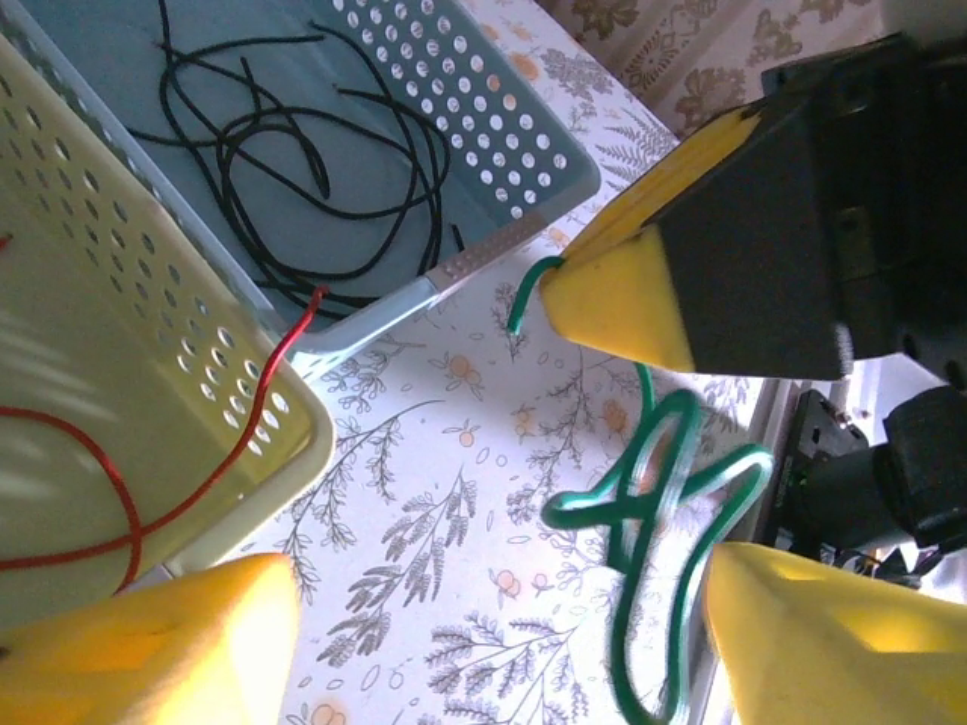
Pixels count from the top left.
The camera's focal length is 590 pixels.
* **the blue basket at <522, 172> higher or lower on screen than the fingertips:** higher
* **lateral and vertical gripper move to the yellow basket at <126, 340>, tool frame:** left: 15.8 centimetres and down: 2.9 centimetres
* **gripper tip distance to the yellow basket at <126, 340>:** 22.6 centimetres
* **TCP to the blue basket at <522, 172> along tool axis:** 29.7 centimetres
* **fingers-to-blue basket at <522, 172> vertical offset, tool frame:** up: 2.1 centimetres
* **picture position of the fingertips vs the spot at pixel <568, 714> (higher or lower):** higher
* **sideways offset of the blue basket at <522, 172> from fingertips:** right: 1.7 centimetres
